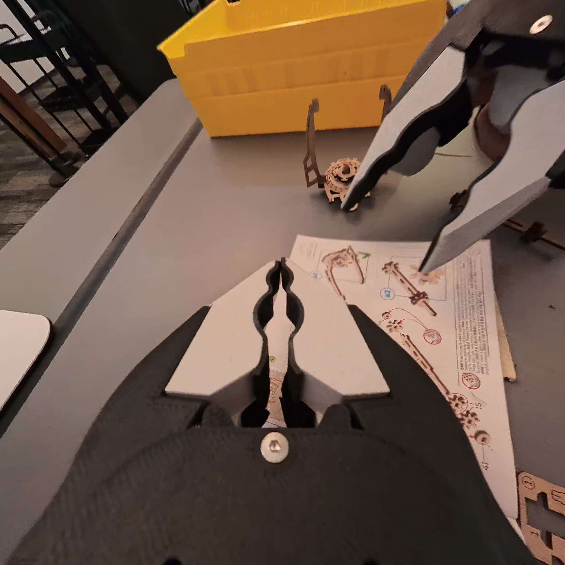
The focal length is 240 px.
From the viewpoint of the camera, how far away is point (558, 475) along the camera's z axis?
11.3 cm

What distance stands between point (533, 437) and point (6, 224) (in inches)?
104.48

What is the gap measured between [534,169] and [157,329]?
0.816 feet

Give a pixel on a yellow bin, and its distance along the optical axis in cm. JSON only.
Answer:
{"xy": [290, 76], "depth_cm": 25.8}

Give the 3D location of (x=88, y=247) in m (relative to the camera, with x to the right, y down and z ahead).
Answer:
(-0.216, -0.039, 0.263)

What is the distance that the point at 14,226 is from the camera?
5.413 ft

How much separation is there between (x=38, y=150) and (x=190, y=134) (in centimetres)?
226.9

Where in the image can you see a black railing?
[46,91]

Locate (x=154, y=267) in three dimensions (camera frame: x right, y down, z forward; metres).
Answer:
(-0.125, -0.015, 0.231)

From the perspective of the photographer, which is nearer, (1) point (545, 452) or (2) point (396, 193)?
(1) point (545, 452)

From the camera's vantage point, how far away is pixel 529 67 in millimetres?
121

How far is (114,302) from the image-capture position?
0.707ft

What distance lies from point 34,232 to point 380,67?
44.1 centimetres

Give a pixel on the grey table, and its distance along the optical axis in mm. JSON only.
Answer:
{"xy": [189, 219], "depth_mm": 259}

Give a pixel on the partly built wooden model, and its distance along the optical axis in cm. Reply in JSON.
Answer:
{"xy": [336, 177], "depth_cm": 23.1}

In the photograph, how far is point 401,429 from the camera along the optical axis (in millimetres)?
57

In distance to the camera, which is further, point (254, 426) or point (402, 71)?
point (402, 71)

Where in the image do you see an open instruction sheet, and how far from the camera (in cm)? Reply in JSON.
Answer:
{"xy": [453, 320], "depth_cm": 15.8}

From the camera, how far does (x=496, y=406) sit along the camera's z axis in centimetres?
13.0

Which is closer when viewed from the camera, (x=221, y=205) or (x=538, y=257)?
(x=538, y=257)

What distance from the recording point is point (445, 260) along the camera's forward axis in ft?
0.441

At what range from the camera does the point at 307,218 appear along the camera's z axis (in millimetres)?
230
